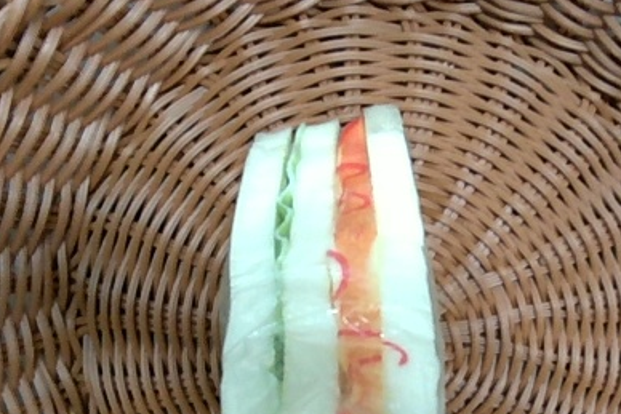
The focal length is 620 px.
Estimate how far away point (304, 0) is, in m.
0.198
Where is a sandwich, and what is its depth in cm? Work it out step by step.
Position in the image: (333, 413)
Opposite edges: (221, 386), (442, 386)
Apparent span = 442 - 221 = 221 px
Physical span ≈ 5.0 cm
Distance from the camera = focal length × physical span / apparent span = 620 × 5.0 / 221 = 14.0 cm
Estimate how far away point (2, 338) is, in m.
0.198
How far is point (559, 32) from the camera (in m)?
0.200
